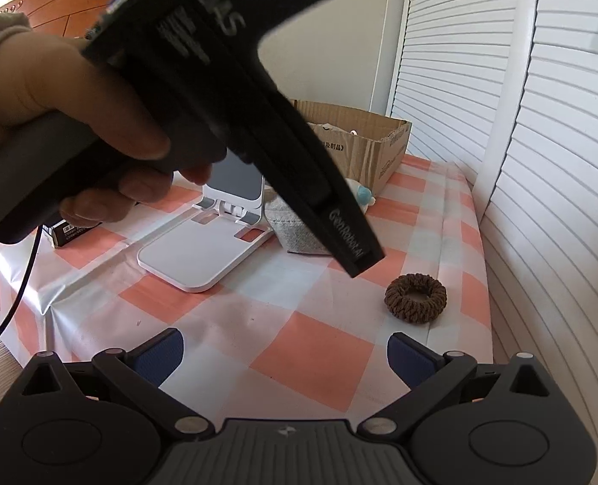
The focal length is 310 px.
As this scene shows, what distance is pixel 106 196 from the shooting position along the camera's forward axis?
0.354 ft

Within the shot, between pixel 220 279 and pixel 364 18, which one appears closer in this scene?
pixel 220 279

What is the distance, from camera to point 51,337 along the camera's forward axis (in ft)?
0.52

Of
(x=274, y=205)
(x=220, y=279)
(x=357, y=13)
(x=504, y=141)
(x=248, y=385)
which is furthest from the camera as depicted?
(x=357, y=13)

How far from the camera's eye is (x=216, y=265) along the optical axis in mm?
232

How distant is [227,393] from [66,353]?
0.359ft

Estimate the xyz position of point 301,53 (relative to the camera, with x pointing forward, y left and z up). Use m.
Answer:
(0.997, -0.014, 0.678)

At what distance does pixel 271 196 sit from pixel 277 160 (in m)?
0.17

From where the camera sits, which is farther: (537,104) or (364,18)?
(364,18)

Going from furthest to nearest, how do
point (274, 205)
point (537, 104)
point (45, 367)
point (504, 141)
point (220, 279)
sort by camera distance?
point (504, 141)
point (537, 104)
point (274, 205)
point (220, 279)
point (45, 367)

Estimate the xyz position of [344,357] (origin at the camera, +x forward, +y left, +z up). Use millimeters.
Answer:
(174, -27, -66)

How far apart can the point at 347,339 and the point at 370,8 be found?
45.97 inches

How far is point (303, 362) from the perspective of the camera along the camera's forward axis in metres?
0.17

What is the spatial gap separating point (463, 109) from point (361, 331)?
570 mm

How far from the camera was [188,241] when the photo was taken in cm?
25.4

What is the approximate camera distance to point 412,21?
80.7 centimetres

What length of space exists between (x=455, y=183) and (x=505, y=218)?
0.12m

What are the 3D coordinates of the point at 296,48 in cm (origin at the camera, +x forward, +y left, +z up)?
(98.6, 0.1, 69.5)

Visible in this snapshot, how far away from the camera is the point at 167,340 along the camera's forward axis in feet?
0.35

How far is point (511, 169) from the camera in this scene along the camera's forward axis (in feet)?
1.18

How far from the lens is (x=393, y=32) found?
0.92m

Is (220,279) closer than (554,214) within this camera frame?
Yes

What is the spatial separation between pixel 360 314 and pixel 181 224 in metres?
0.17
